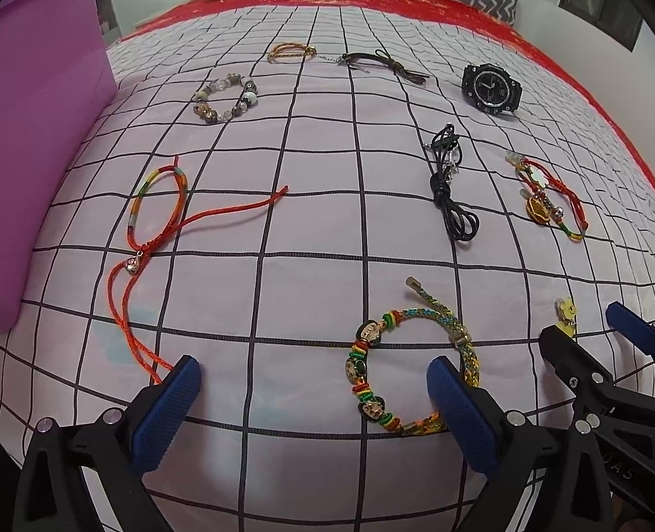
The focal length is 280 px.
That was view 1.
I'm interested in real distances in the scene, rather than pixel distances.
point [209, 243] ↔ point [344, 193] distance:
7 cm
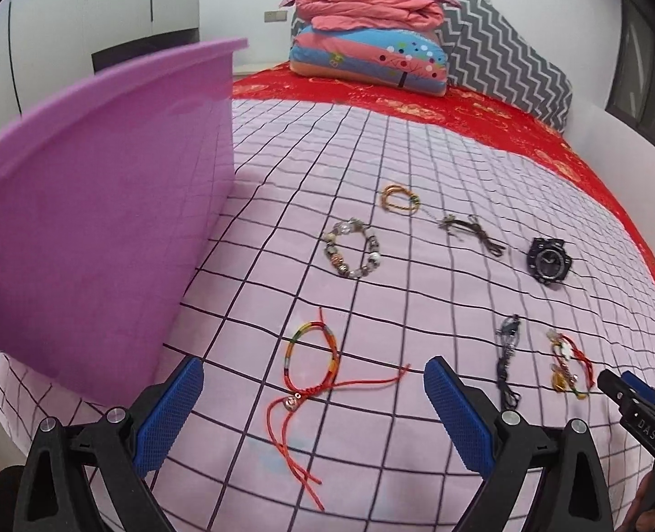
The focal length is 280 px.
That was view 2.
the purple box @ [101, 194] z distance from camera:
9 cm
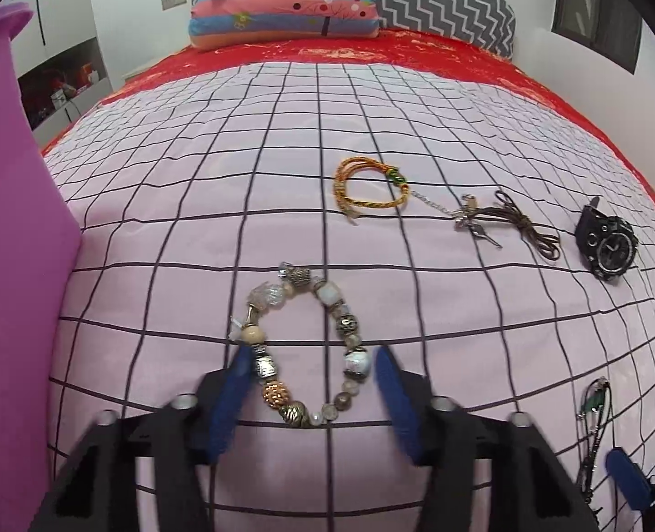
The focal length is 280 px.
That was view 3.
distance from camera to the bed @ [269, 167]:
19 cm
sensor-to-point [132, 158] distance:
21 cm
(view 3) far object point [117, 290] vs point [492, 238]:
point [492, 238]
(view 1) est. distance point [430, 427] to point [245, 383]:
8 cm
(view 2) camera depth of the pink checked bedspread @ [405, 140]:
51 cm
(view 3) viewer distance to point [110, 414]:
6 cm
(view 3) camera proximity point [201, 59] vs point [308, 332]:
point [308, 332]
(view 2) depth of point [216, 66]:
18 cm
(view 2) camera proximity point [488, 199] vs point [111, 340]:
point [111, 340]
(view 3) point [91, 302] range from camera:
12 cm
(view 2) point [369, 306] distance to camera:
23 cm
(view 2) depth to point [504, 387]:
18 cm
